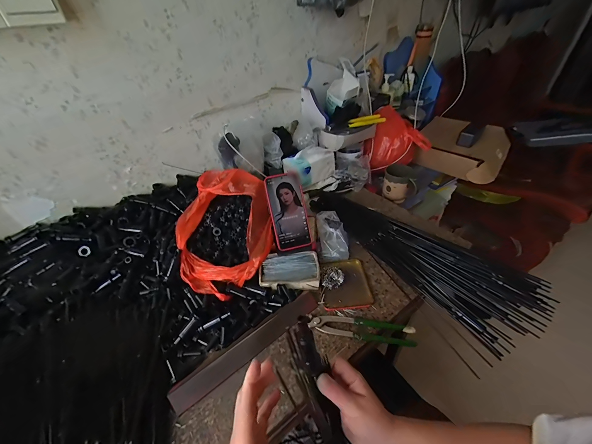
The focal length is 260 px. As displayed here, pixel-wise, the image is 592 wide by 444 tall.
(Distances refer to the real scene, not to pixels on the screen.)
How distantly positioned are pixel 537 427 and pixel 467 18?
175.1 centimetres

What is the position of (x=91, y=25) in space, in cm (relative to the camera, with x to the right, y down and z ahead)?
(-40.9, -39.5, 51.7)

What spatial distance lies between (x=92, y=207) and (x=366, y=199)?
774 millimetres

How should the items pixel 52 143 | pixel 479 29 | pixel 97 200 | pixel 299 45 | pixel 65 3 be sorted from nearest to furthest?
pixel 65 3 → pixel 52 143 → pixel 97 200 → pixel 299 45 → pixel 479 29

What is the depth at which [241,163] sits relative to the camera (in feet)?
2.413

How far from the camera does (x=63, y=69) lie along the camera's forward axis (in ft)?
1.725

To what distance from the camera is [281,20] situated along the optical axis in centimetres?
73.5

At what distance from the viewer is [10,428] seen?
343 millimetres

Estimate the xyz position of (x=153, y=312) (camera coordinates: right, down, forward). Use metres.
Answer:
(-0.274, 0.175, 0.495)

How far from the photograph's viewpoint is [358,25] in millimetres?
939

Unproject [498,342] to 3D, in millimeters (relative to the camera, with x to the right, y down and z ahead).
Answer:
(348, 207, 442)

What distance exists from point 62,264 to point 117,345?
0.285m

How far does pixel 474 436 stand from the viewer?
11.76 inches

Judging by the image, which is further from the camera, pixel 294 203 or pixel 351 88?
pixel 351 88

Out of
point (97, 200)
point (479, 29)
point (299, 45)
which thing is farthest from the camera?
point (479, 29)

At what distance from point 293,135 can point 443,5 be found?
783 mm

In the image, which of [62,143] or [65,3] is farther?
[62,143]

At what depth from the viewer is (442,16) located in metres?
1.029

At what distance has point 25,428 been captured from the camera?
13.68 inches

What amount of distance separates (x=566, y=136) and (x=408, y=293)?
1.427 m

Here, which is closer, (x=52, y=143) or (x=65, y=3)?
(x=65, y=3)

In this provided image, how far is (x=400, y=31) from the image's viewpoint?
3.345 ft

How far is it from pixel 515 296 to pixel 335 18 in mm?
899
